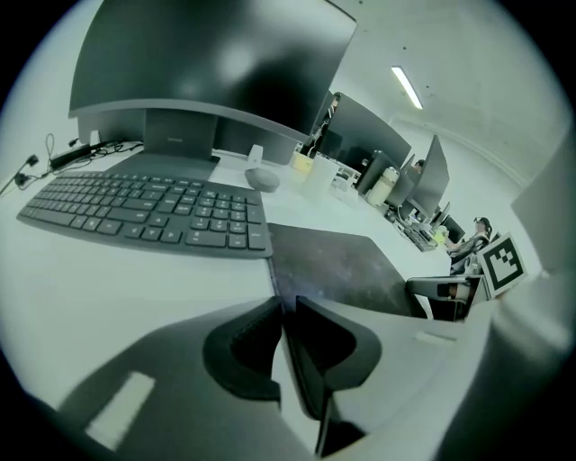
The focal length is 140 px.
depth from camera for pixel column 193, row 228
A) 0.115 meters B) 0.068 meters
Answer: A)
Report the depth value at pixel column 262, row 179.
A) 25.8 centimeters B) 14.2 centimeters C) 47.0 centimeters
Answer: A)
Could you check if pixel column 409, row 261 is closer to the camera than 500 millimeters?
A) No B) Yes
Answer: B)
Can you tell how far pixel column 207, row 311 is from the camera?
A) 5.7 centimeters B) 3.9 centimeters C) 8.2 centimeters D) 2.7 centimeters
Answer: C)
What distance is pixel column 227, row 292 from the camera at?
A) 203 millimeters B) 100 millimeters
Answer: B)
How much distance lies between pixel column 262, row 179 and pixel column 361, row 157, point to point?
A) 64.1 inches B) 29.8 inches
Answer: B)
